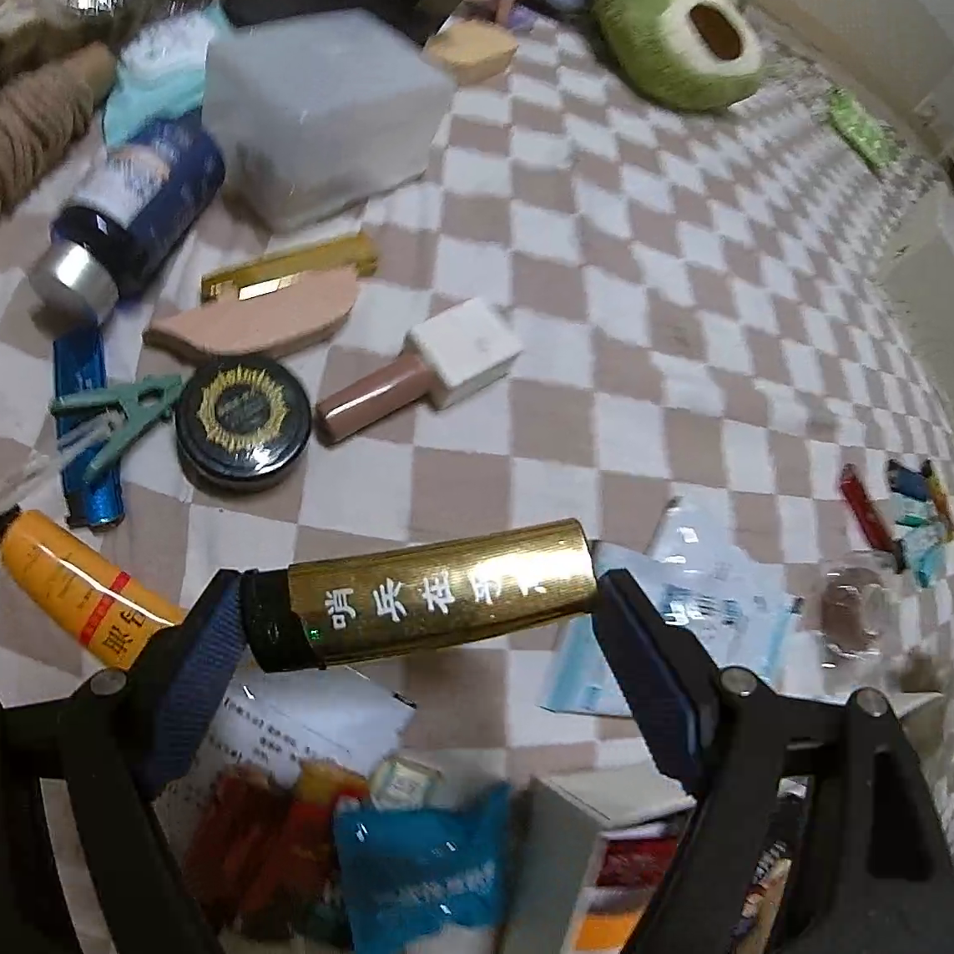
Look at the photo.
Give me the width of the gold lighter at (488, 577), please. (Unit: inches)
Somewhere near 0.9 inches.
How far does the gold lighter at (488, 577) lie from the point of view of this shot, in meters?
About 0.110 meters from the camera.
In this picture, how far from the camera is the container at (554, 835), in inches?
5.0 inches or so.
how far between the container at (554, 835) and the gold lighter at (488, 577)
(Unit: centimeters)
The distance is about 10.5 centimeters.
